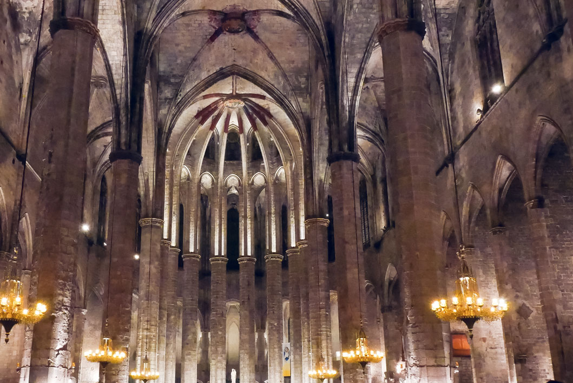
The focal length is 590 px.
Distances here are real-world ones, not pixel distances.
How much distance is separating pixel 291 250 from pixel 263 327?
370 inches

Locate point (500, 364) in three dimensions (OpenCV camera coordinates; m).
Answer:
(7.49, 6.11, 21.35)

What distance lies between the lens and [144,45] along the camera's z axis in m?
24.0

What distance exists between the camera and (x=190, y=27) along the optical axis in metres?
28.6

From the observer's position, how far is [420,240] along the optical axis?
13.0m

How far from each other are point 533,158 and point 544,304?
4.02 metres

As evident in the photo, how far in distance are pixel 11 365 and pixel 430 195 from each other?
677 inches

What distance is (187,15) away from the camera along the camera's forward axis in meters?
27.7

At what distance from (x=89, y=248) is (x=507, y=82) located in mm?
21281

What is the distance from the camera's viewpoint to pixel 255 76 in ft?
102

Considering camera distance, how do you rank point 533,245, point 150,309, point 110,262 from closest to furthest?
point 533,245 < point 110,262 < point 150,309

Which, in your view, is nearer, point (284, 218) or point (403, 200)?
point (403, 200)

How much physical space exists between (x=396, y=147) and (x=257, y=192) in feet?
93.1

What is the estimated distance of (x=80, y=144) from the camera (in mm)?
13724

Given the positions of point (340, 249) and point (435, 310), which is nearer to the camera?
point (435, 310)

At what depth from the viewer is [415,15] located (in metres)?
15.1

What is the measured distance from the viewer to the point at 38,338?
12061 millimetres

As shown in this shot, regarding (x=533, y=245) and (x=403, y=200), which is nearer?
(x=403, y=200)

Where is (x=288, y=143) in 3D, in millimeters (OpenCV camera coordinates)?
(53, -2793, 34806)

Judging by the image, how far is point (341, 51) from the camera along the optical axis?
23.8 metres

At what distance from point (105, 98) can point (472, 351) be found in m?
19.8

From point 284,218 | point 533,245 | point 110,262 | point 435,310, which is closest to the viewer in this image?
point 435,310

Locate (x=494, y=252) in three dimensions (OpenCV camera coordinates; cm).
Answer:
(661, 198, 1953)
